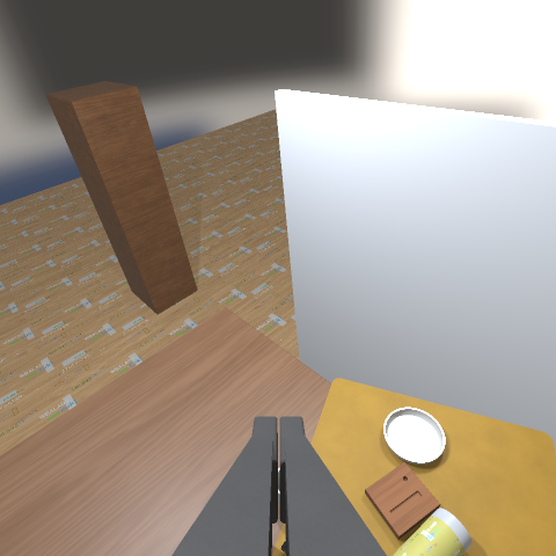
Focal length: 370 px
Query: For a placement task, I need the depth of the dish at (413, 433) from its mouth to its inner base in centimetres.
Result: 1.2
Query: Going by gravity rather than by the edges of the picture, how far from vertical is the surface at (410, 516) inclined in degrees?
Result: 90
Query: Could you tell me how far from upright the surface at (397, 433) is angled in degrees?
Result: 90
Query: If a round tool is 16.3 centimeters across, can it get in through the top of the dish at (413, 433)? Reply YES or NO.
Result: NO
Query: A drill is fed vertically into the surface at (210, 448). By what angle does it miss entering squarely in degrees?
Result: 0
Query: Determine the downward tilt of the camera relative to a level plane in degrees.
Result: 38
